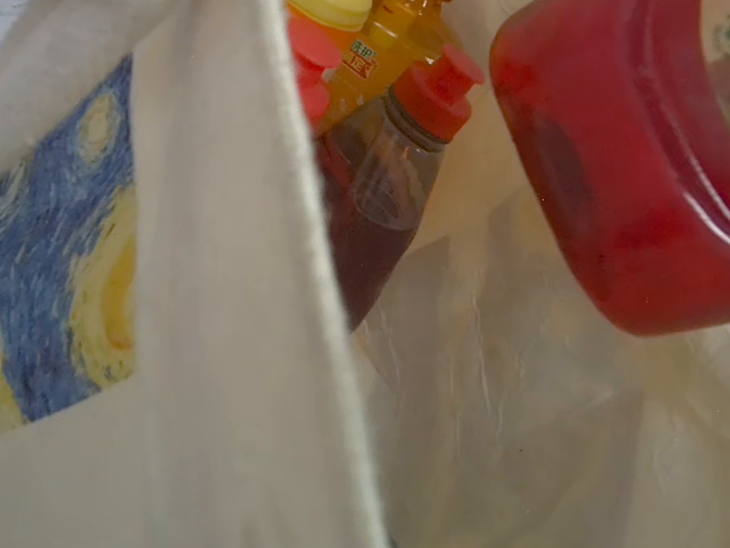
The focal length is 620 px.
**Question:** What is the distance between the camera and pixel (x=385, y=481)?
**Answer:** 297 mm

**Question:** How far apart, point to point, are pixel (x=385, y=481) and pixel (x=388, y=233)?
**Answer:** 114 mm

**Question:** is pixel (x=388, y=233) more distant from the lens than pixel (x=649, y=3)
**Answer:** Yes

**Question:** depth of pixel (x=396, y=517)
**Answer:** 291 mm

**Question:** Can you tell how far pixel (x=720, y=184) is from the camera?
**Answer:** 135 mm

**Question:** distance camera pixel (x=358, y=209)
**Answer:** 236 mm

**Question:** Please tell me the depth of pixel (x=550, y=150) as seen from the camera.
**Answer:** 152 mm

**Question:** Can you estimate how far pixel (x=550, y=150) is from pixel (x=649, y=3)?
**Answer:** 36 mm

